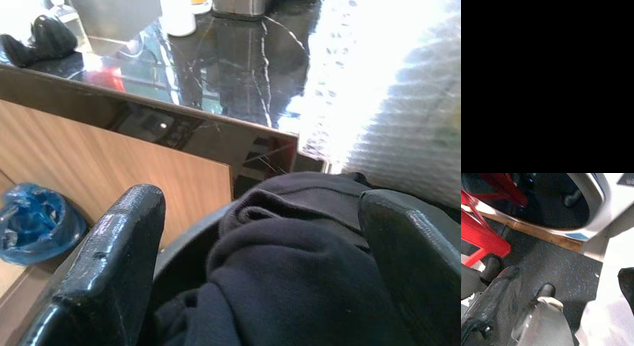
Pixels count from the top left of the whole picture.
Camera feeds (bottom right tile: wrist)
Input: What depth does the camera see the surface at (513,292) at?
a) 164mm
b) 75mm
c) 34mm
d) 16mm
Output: b
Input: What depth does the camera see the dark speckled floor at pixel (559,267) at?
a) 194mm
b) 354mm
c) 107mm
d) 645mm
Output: d
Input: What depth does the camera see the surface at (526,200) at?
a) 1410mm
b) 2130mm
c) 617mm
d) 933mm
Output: c
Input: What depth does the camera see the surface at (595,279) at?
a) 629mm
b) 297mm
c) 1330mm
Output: a
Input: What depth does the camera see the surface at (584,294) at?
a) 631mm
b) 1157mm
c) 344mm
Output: a
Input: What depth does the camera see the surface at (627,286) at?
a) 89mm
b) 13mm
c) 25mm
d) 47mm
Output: a
